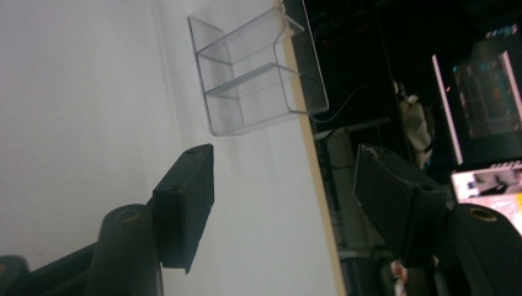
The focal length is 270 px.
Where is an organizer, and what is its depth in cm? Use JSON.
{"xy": [260, 73], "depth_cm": 22.8}
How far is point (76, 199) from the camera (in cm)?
15.4
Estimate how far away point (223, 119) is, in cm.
25.3
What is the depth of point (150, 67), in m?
0.22
